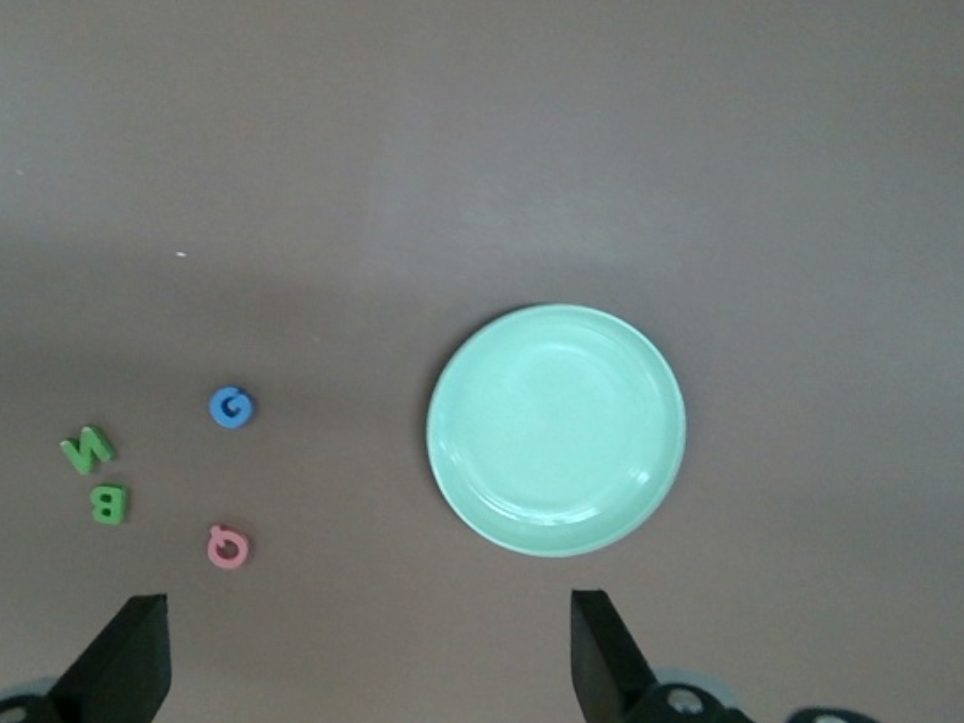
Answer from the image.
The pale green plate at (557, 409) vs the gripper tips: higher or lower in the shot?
In the shot, the pale green plate at (557, 409) appears higher than the gripper tips.
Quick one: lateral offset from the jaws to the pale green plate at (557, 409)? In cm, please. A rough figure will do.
Best guess: 13 cm right.
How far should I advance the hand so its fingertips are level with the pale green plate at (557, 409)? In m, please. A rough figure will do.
0.38 m more.
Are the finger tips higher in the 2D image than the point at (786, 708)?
Yes.
